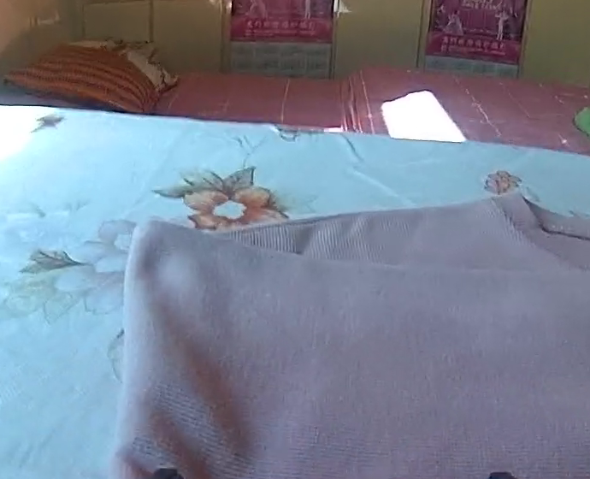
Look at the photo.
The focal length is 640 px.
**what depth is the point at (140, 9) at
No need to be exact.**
About 88 inches

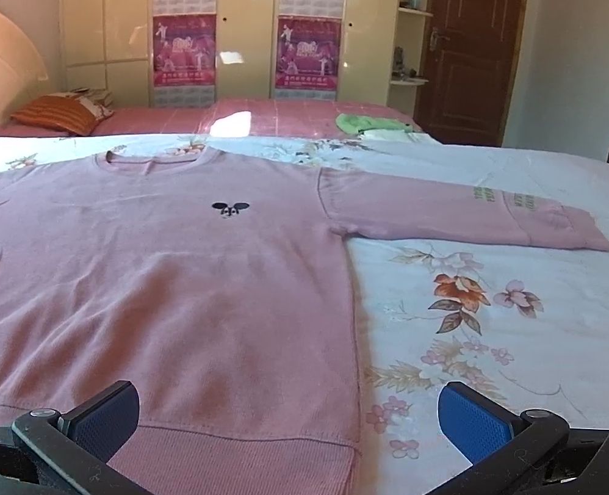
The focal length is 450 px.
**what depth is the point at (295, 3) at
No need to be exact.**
About 93 inches

